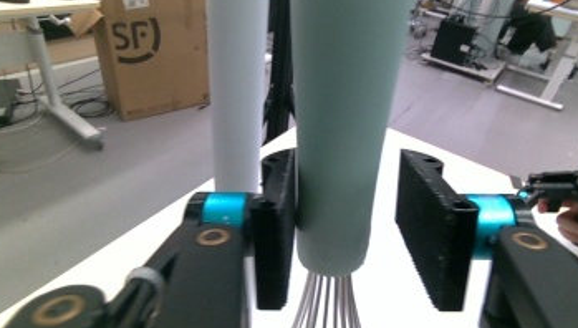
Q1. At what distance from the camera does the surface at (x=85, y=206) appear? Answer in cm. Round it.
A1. 140 cm

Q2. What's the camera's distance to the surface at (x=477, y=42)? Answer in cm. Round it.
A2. 326 cm

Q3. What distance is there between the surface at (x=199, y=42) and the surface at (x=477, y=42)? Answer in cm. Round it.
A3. 266 cm

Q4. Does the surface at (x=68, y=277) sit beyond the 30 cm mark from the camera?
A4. yes

